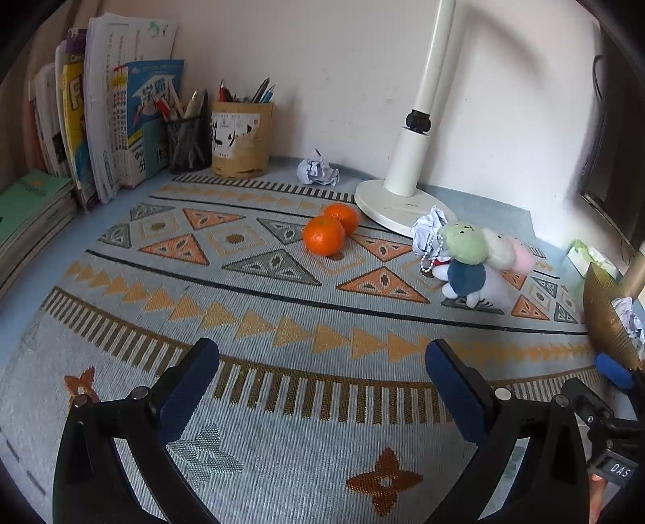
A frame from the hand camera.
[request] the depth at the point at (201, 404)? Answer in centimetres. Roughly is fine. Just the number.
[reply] 12
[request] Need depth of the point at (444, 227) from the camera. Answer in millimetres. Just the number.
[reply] 204
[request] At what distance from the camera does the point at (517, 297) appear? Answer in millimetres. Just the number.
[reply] 238
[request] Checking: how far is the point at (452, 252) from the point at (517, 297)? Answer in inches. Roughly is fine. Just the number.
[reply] 6
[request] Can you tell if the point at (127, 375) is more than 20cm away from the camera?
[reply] Nope
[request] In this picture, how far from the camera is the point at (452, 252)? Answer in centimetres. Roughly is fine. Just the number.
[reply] 19
